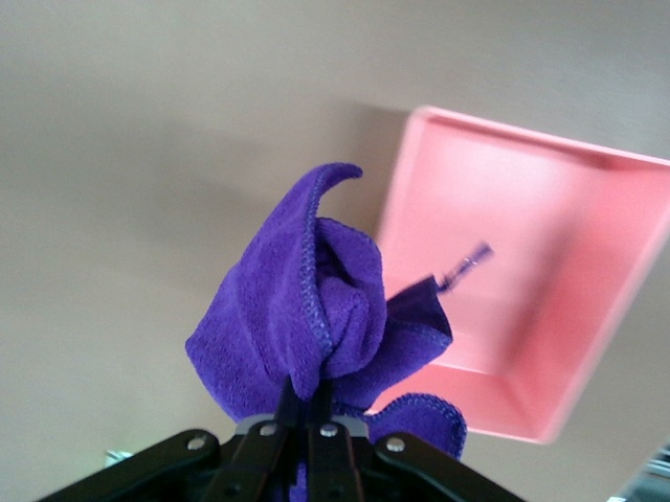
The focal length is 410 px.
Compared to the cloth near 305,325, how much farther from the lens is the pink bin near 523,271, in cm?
The additional distance from the camera to the pink bin near 523,271, beyond the cloth near 305,325, is 32.8 centimetres.

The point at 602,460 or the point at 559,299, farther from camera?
Comparing the point at 559,299 and the point at 602,460, the more distant object is the point at 602,460.

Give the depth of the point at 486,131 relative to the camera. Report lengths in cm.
The point at 486,131 sits 41.7 centimetres from the camera.

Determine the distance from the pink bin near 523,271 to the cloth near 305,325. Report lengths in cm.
Measured point to point, the pink bin near 523,271 and the cloth near 305,325 are 40.4 centimetres apart.

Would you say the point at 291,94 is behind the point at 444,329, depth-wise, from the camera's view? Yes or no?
yes

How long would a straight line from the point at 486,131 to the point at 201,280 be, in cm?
The actual distance between the point at 486,131 and the point at 201,280 is close to 37.2 centimetres.

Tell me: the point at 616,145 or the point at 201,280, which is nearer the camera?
When the point at 616,145 and the point at 201,280 are compared by distance to the camera, the closer is the point at 616,145.

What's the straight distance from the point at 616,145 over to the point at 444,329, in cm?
The 3D distance between the point at 616,145 and the point at 444,329 comes to 37.2 centimetres.

